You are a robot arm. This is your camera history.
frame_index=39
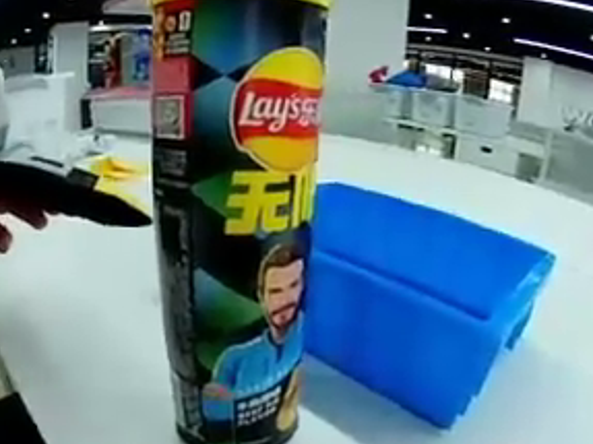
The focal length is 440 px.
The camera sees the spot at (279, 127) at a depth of 15 cm.
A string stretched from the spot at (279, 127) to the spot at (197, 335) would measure 9 cm.
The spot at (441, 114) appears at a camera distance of 264 cm.
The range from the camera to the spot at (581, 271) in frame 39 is 48 cm.
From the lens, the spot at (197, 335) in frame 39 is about 17 cm away.
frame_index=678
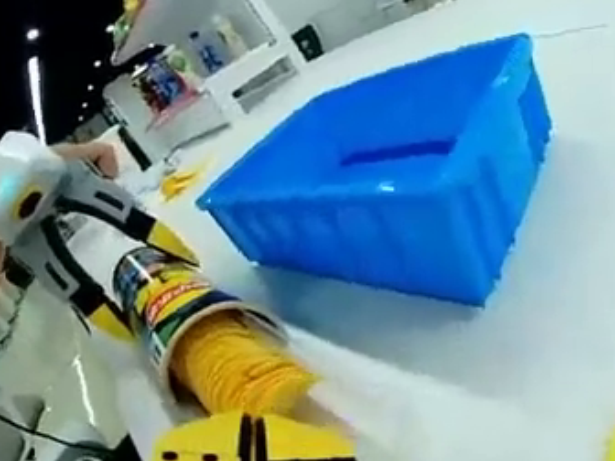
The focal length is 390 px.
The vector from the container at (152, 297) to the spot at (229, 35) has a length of 126 cm.
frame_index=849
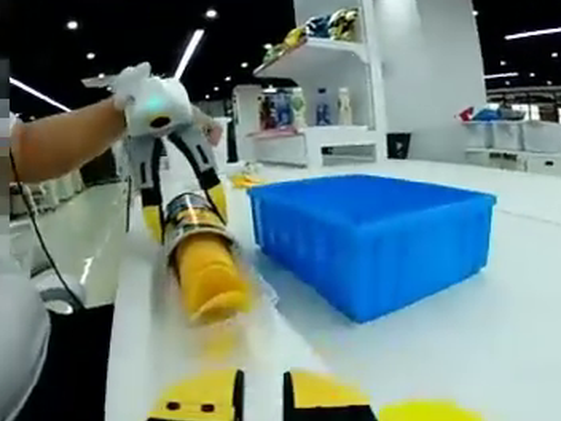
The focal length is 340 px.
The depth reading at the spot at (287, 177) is 108 cm.
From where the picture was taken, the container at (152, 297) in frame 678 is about 21 cm away.
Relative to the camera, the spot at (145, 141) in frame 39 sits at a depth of 119 cm.
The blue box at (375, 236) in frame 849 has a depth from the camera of 20 cm.
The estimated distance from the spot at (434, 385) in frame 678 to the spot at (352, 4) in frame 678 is 295 cm.
